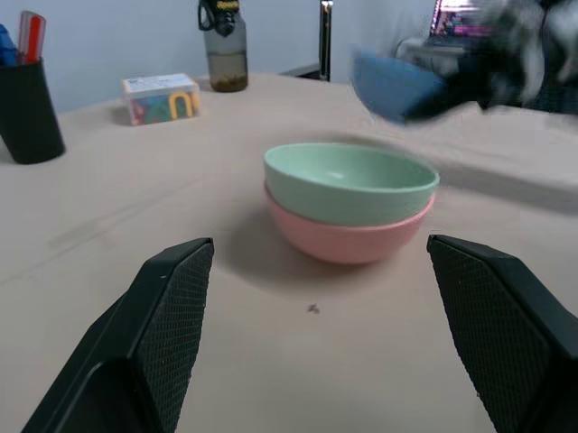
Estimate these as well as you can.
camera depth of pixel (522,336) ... 2.5in.
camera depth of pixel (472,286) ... 3.1in.
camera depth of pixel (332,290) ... 10.2in.
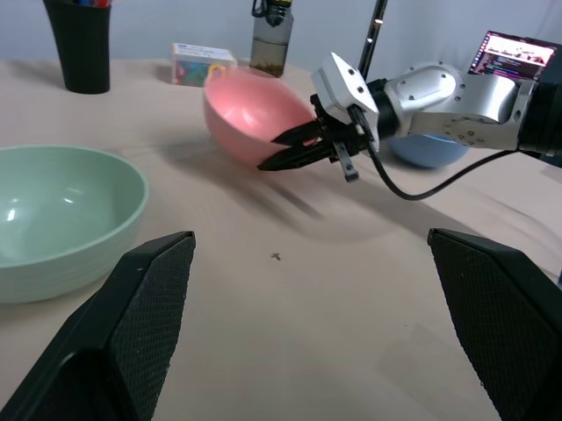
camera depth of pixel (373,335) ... 9.3in.
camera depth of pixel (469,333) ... 3.2in.
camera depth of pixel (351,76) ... 11.6in.
